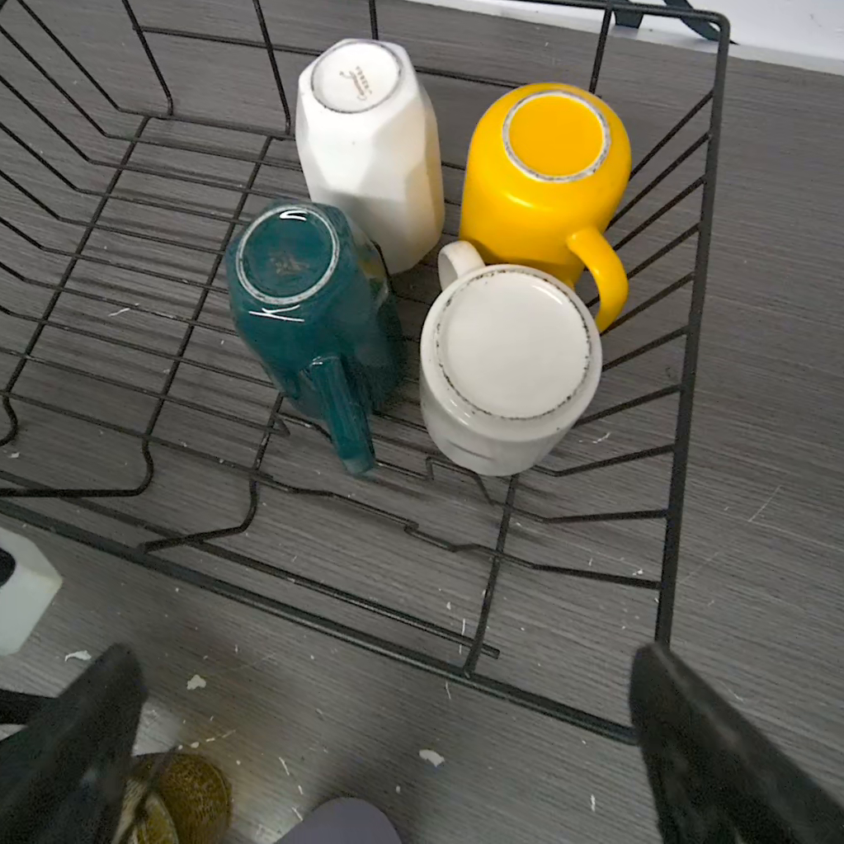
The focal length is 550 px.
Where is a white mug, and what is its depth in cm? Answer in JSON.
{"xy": [366, 113], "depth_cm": 26.6}
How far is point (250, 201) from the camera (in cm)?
42.9
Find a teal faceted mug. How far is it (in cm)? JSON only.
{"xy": [317, 319], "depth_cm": 23.9}
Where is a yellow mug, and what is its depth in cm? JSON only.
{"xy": [548, 151], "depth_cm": 26.5}
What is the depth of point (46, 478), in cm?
37.0
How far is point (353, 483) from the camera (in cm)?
34.5
